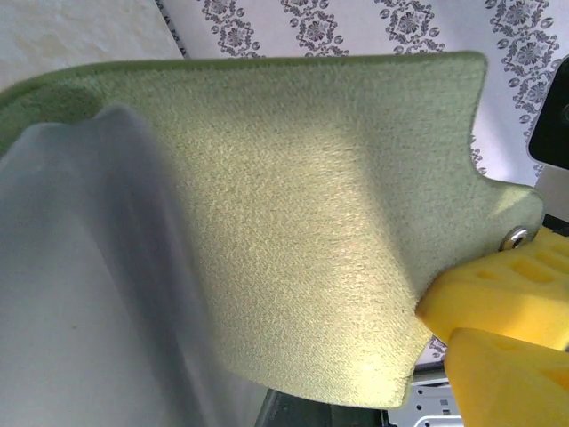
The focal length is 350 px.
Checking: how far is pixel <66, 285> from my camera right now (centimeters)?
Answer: About 7.8 cm.
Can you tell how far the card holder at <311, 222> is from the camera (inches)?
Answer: About 3.2 in.
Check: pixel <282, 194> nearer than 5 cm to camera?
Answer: No.
